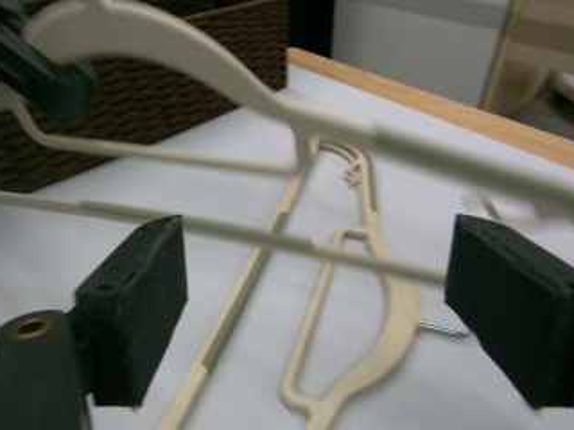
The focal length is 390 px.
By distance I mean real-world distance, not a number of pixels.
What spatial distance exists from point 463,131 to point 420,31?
1.233m

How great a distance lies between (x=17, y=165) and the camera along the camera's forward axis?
37.0 centimetres

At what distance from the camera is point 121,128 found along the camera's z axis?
16.40 inches

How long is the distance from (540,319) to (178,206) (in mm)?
336

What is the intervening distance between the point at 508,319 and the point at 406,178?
0.324 metres

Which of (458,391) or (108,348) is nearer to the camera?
(108,348)

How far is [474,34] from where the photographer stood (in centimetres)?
135.0

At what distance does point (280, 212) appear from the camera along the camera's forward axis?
349 millimetres

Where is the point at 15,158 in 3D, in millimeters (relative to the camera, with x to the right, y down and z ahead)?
(-259, -54, 366)

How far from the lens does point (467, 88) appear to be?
146.7 centimetres

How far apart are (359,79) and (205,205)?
36.2 centimetres

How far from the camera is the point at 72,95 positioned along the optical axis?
0.171m

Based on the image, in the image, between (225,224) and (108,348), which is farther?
(225,224)

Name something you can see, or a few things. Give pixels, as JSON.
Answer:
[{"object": "lifted hanger", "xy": [280, 111]}]

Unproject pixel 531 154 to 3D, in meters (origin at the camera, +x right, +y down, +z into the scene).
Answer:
(0.253, -0.062, 0.402)

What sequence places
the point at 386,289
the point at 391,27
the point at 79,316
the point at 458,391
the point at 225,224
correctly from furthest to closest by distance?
the point at 391,27 → the point at 225,224 → the point at 386,289 → the point at 458,391 → the point at 79,316

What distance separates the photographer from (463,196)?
0.362 metres

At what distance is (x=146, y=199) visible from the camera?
378 millimetres
